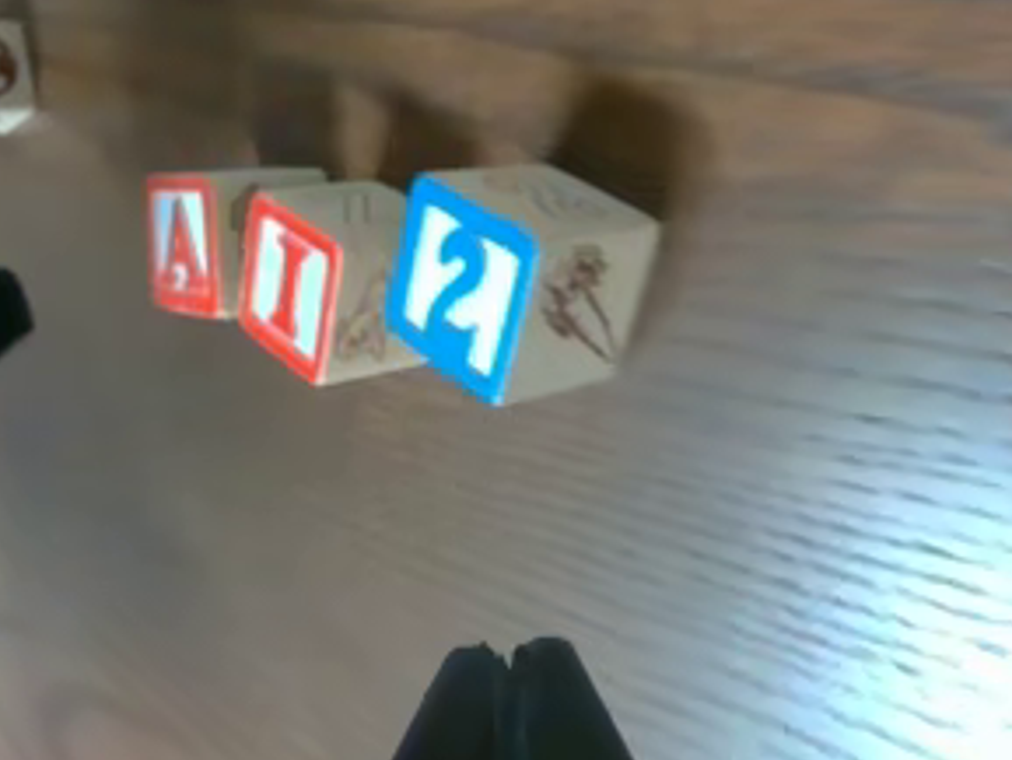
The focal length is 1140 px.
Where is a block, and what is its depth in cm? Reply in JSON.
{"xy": [530, 253], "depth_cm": 17.0}
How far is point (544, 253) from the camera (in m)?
0.17
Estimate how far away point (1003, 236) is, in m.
0.15
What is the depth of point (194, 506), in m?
0.32
